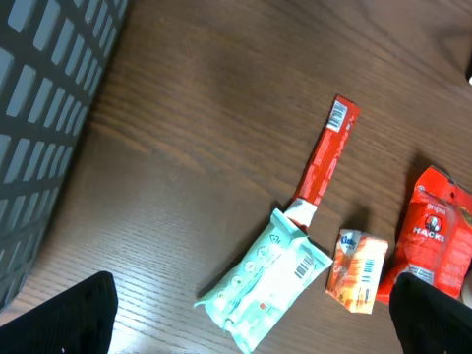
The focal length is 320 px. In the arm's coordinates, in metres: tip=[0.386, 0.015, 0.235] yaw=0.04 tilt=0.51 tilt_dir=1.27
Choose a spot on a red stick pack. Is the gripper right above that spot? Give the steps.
Red stick pack: pixel (345, 112)
Where the gripper would land: (207, 214)
Offset right in the image ~ 0.151 m
Offset up in the image ~ 0.113 m
Image right, in the arm's axes = (cos(yaw), sin(yaw)) = (cos(0.04), sin(0.04)) = (0.999, 0.040)
Image up, in the arm's axes = (-sin(yaw), cos(yaw)) = (-0.040, 0.999)
Move = offset right * image right + offset up * image up = 0.151 * (0.999, 0.040) + 0.113 * (-0.040, 0.999) = (0.146, 0.119) m
Goal = tip + move = (0.386, 0.015) + (0.146, 0.119) = (0.532, 0.134) m
Distance to move = sqrt(0.146**2 + 0.119**2) = 0.188 m
Lined up (within 0.02 m)? 0.188 >= 0.02, so no
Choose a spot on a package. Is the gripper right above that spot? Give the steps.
Package: pixel (442, 229)
Where the gripper would land: (207, 214)
Offset right in the image ~ 0.243 m
Offset up in the image ~ -0.014 m
Image right, in the arm's axes = (cos(yaw), sin(yaw)) = (cos(0.04), sin(0.04)) = (0.999, 0.040)
Image up, in the arm's axes = (-sin(yaw), cos(yaw)) = (-0.040, 0.999)
Move = offset right * image right + offset up * image up = 0.243 * (0.999, 0.040) + (-0.014) * (-0.040, 0.999) = (0.243, -0.004) m
Goal = tip + move = (0.386, 0.015) + (0.243, -0.004) = (0.629, 0.011) m
Distance to move = sqrt(0.243**2 + (-0.004)**2) = 0.243 m
Lined up (within 0.02 m)? 0.243 >= 0.02, so no
